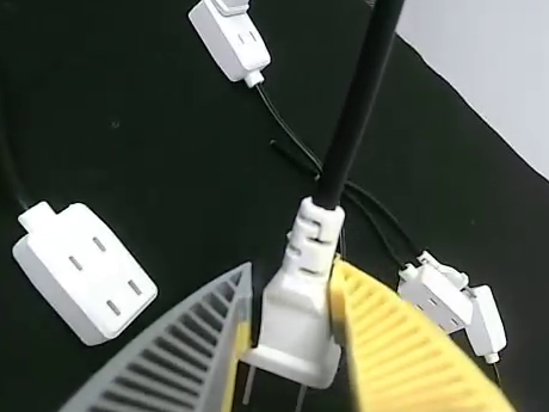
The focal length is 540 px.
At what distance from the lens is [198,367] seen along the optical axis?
0.312ft

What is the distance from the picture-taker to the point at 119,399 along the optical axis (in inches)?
3.35

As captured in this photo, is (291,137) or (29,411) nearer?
(29,411)

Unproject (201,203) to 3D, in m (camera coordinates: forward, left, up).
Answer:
(0.289, 0.039, 0.001)

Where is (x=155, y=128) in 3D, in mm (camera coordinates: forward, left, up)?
(286, 62, 41)

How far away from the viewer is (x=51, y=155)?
0.24 meters

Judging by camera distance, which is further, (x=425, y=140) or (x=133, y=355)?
(x=425, y=140)

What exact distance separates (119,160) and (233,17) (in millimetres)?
123

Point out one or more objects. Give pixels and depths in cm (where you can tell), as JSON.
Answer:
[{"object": "black cord", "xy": [369, 55]}, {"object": "white outlet block", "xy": [82, 274], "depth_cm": 21.4}, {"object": "white two-prong plug", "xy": [292, 324], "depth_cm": 12.0}]

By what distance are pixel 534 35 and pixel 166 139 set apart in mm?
693

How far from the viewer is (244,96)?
13.52 inches

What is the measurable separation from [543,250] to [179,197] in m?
0.47

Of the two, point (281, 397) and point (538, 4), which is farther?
point (538, 4)

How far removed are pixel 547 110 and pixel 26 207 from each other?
2.526 ft

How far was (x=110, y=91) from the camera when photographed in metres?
0.28

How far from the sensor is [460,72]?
856 millimetres

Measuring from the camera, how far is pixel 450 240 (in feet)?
1.51

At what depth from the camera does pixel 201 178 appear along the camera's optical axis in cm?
29.6
